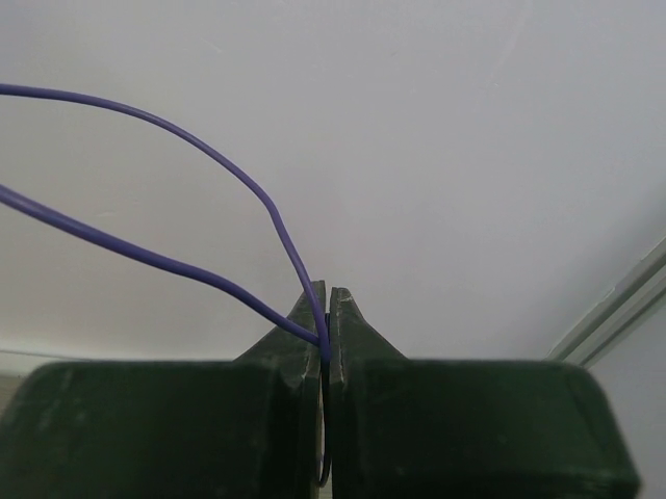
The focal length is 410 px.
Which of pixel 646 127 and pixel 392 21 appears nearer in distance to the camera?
pixel 392 21

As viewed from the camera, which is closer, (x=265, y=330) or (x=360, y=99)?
(x=360, y=99)

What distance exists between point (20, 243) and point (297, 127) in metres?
0.28

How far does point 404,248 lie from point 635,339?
10.32 inches

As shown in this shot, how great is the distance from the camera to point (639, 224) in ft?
1.22

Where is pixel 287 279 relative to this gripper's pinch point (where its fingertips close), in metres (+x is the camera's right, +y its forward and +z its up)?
(-0.043, 0.253, -0.012)

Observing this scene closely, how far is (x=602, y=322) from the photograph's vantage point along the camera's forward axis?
0.44 meters

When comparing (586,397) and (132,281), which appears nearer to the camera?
(586,397)

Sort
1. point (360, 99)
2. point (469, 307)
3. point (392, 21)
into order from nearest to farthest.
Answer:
point (392, 21), point (360, 99), point (469, 307)

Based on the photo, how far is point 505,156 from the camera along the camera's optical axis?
1.055 ft

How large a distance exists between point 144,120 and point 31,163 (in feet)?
0.34

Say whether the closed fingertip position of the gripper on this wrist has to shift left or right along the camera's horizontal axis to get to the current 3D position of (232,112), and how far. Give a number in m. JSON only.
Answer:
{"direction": "left", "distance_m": 0.071}

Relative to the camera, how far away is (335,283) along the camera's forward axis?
1.339 feet

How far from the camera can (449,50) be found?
27.0cm

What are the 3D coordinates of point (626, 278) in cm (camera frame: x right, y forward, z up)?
(30.2, 41.6, -3.0)

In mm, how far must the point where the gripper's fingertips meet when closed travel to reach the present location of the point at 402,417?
114

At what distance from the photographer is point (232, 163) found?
1.035ft

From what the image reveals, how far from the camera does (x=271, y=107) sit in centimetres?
29.1

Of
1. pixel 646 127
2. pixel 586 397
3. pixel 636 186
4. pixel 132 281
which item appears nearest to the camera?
pixel 586 397

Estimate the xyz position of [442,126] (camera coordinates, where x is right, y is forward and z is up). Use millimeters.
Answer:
(81, 304, 92)

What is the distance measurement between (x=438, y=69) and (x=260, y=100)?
0.12 meters

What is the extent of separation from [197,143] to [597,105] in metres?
0.30

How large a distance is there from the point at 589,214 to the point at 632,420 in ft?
1.29

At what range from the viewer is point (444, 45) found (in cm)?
26.7

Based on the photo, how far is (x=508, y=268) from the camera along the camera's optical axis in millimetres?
403

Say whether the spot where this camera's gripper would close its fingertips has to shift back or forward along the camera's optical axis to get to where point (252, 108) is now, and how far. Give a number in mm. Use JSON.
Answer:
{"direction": "forward", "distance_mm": 142}

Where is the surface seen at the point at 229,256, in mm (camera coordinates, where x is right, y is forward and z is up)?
(-98, 381, -7)
